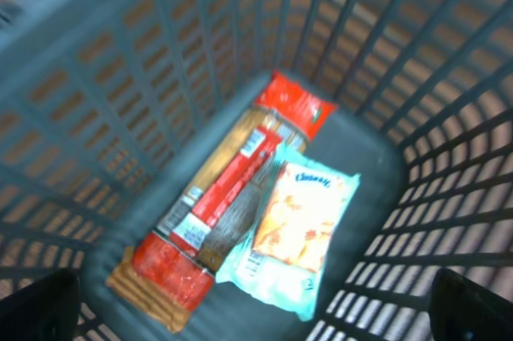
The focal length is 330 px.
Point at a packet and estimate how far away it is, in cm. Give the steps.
Location: (281, 284)
Edges: (262, 300), (323, 166)
Span in the image = sqrt((323 - 262)^2 + (300 - 166)^2) = 147 px
Real span: about 11.8 cm
Distance = focal length * real span / span in the image = 330 * 11.8 / 147 = 26.5 cm
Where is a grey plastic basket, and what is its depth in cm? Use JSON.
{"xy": [92, 81], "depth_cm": 21.4}
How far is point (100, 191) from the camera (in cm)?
30.1
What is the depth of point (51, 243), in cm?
28.5
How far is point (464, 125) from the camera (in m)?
0.31
